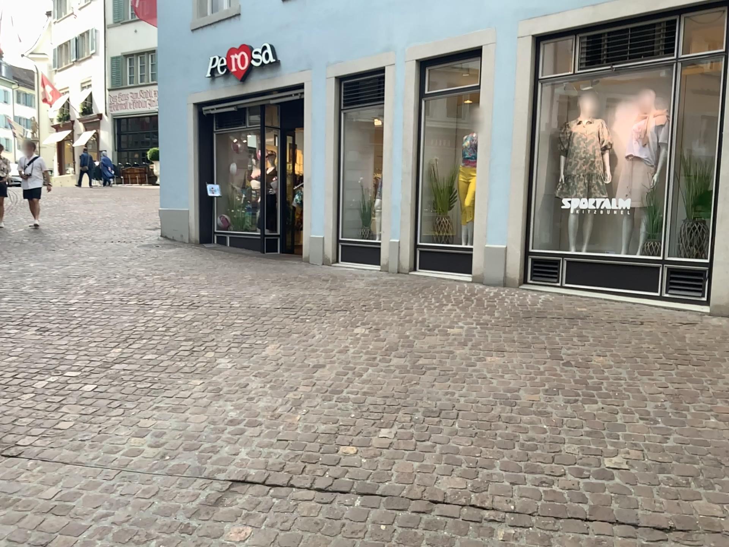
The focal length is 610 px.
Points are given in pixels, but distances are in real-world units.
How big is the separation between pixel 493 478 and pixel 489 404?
814 mm

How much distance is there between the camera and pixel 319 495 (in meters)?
2.66

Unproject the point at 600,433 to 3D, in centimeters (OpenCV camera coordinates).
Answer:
(125, 82, 314)

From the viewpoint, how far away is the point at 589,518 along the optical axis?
96.4 inches

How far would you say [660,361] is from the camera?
412cm

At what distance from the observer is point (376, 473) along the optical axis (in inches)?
111

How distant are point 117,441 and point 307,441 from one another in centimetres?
103

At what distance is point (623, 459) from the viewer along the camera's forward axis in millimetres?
2885

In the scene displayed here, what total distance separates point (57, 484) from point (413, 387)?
2.03 m

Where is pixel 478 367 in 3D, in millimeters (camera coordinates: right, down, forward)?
(814, 636, 4129)

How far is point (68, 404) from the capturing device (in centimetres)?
376

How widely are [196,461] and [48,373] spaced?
194cm

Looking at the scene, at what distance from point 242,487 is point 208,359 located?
1.84 metres

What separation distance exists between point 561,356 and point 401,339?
3.96 ft

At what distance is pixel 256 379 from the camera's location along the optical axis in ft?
13.3

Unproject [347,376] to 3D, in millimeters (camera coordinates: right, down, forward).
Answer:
(-74, 682, 4062)

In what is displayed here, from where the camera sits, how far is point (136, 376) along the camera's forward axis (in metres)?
4.17

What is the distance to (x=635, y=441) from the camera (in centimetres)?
304
